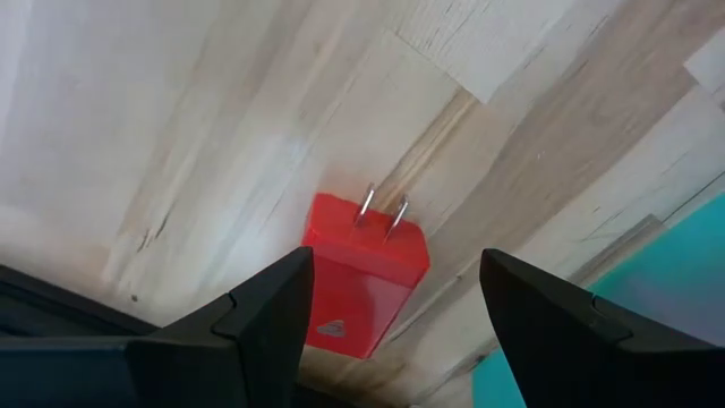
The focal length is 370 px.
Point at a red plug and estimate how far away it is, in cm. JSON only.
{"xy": [365, 272], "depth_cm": 13.4}
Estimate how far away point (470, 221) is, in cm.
15.8
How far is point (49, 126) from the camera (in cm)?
13.4
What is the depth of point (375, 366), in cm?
20.8
